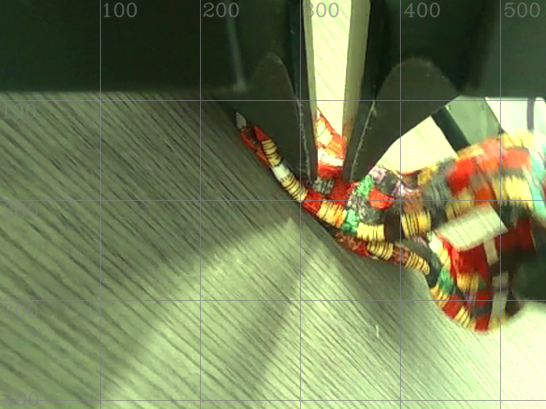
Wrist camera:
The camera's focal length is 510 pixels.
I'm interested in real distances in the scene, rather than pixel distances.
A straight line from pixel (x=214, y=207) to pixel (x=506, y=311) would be 3.8 inches long.
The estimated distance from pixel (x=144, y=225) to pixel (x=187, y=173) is 0.8 inches.
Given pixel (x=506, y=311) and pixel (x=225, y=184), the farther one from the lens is pixel (x=506, y=311).
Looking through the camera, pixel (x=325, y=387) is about 4.7 inches away.
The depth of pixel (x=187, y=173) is 4.6 inches.
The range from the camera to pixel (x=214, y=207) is 4.7 inches.
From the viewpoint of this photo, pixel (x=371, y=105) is 3.6 inches away.
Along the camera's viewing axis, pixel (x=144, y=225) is 4.0 inches out.
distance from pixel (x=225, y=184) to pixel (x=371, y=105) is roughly 1.8 inches
